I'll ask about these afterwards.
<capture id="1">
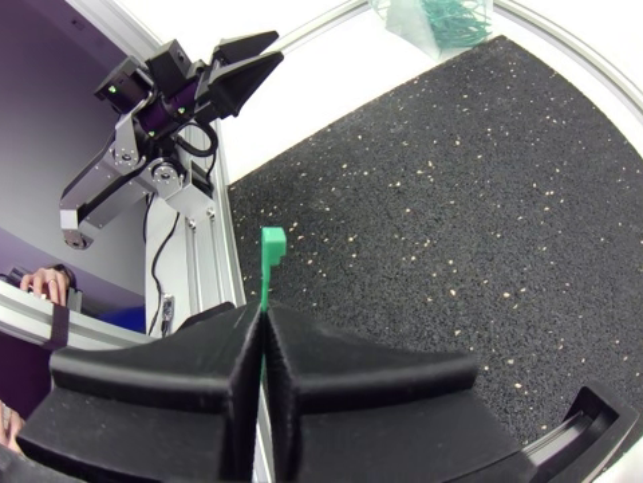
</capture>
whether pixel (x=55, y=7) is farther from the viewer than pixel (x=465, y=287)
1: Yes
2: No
1
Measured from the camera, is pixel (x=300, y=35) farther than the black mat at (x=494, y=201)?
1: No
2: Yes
2
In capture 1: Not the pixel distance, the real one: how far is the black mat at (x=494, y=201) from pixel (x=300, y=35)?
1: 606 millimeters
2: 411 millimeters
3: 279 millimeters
1
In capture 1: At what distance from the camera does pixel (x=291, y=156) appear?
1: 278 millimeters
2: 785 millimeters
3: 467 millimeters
3
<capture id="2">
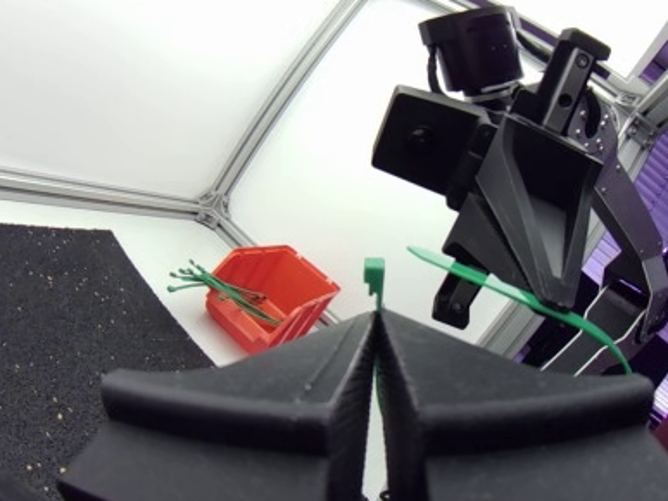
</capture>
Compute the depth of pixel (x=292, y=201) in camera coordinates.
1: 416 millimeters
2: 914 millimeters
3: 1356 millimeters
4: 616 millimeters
2
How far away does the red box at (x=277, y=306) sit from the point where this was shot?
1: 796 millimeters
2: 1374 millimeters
1
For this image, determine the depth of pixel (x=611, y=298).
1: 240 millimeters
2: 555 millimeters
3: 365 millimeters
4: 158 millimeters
3
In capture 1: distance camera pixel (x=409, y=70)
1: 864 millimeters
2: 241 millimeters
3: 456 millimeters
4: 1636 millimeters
3
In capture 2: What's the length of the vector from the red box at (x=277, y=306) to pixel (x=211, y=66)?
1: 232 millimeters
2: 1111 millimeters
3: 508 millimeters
3
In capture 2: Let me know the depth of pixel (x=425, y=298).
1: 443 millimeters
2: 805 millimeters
2
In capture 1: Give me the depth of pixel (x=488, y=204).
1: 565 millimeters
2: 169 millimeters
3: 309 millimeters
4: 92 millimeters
3
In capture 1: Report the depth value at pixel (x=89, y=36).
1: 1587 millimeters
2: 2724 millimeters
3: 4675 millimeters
1
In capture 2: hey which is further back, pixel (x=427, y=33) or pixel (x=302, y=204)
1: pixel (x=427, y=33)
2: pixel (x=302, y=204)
2
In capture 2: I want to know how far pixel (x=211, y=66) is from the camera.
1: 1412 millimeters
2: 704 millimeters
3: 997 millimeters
2
